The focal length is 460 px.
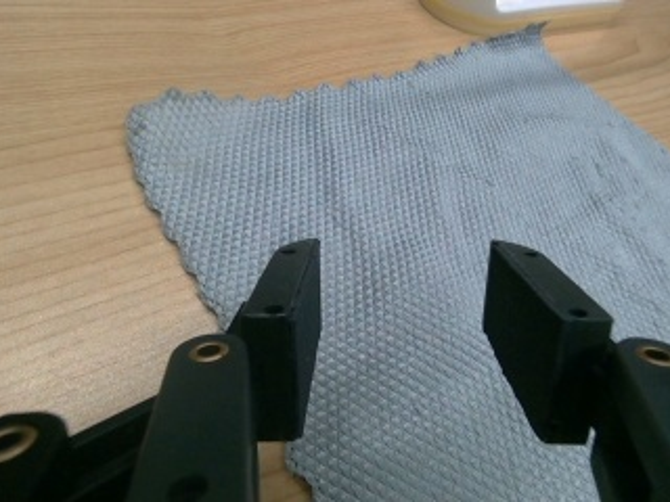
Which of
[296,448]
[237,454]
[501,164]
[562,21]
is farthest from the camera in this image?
[562,21]

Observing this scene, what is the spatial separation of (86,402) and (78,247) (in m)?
0.051

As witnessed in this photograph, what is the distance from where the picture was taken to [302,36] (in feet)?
0.759

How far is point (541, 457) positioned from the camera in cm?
13.3

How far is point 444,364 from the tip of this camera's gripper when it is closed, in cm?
4.8

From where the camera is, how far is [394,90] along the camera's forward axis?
0.217m

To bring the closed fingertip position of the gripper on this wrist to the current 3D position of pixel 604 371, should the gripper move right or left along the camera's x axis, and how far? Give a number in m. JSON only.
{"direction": "right", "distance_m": 0.026}

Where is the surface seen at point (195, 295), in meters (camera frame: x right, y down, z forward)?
(-0.044, 0.014, 0.146)

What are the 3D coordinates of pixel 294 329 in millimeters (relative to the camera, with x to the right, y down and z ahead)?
(-7, 13, 75)

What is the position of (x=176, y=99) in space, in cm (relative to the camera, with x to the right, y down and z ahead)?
(-6.5, -6.3, 19.2)

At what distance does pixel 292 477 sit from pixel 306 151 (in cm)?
11.8

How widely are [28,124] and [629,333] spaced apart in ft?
0.776

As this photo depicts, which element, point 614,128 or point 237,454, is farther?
point 614,128

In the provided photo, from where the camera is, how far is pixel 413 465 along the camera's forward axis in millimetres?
127

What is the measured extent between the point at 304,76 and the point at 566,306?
176 mm

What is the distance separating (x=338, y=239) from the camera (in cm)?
16.3

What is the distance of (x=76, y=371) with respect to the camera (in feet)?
0.420

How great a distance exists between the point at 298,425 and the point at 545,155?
0.597 feet

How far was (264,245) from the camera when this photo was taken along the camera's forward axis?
0.158 meters

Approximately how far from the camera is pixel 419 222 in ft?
0.566

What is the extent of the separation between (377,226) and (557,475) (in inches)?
3.88

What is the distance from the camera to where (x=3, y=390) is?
0.122 m

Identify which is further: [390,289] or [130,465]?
[390,289]

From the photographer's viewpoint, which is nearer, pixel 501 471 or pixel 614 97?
pixel 501 471

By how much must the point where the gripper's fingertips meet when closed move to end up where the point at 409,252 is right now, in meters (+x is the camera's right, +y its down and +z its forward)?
(0.011, -0.007, 0.052)

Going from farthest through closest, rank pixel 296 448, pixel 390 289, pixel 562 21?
1. pixel 562 21
2. pixel 390 289
3. pixel 296 448

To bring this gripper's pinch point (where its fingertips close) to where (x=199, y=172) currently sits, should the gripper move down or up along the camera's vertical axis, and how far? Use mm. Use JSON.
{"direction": "up", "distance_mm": 36}
